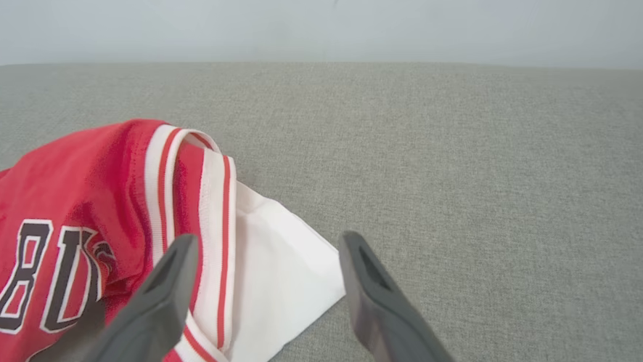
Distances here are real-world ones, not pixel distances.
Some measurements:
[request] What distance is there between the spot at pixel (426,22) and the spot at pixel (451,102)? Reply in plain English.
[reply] A straight line from the spot at pixel (426,22) to the spot at pixel (451,102) would be 21.3 cm long.
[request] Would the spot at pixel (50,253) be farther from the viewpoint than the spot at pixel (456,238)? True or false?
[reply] False.
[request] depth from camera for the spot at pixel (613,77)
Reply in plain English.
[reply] From the lens, the spot at pixel (613,77) is about 35.9 cm away.
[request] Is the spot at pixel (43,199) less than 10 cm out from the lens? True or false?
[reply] False.
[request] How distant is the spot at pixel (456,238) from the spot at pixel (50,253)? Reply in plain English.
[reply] The real-world distance between the spot at pixel (50,253) and the spot at pixel (456,238) is approximately 23.6 cm.
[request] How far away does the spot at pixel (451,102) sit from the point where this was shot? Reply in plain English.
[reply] The spot at pixel (451,102) has a depth from the camera of 33.2 cm.
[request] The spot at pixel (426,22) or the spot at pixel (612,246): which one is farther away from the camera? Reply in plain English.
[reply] Of the spot at pixel (426,22) and the spot at pixel (612,246), the one with the larger depth is the spot at pixel (426,22).
